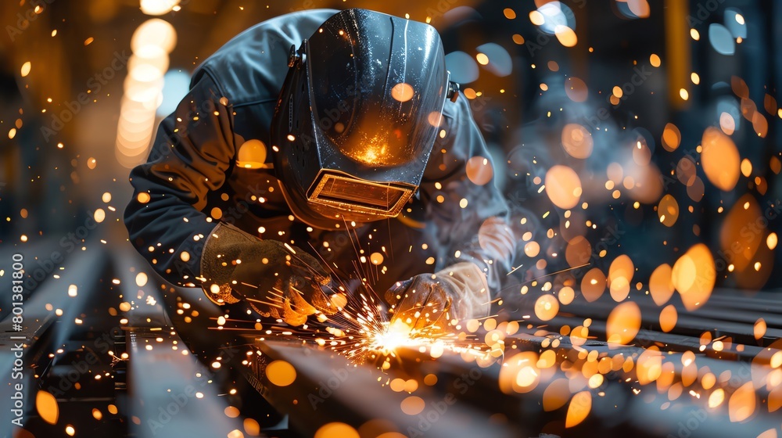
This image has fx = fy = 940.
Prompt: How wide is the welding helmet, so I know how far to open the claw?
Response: 0.22 metres

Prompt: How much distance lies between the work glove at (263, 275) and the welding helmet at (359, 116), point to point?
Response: 0.27 metres

